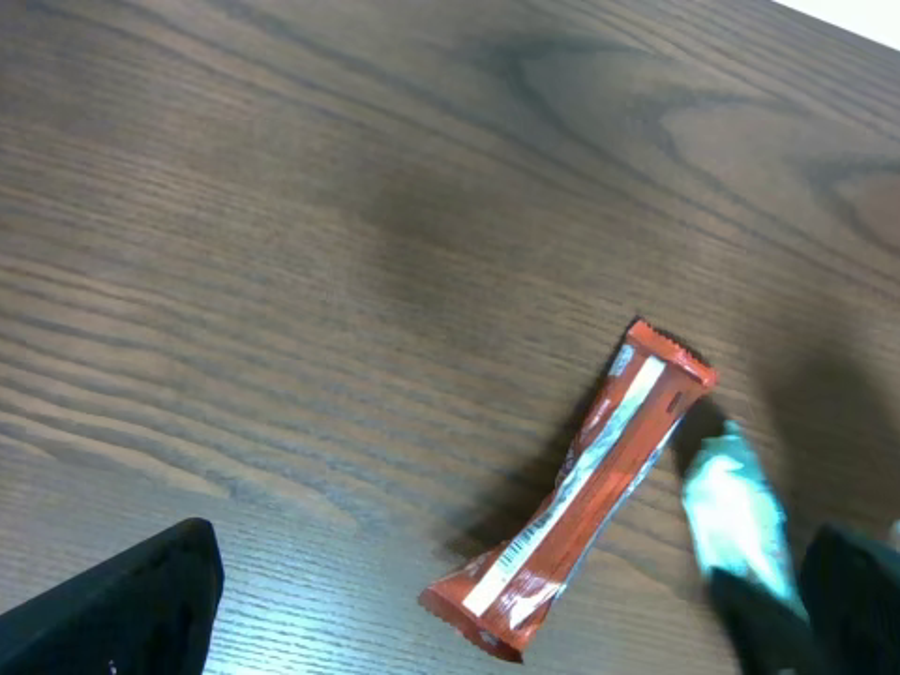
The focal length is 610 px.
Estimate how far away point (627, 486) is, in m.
0.287
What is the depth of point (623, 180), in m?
0.333
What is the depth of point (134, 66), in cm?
29.3
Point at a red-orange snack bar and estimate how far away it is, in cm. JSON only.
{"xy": [492, 599], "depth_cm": 25.7}
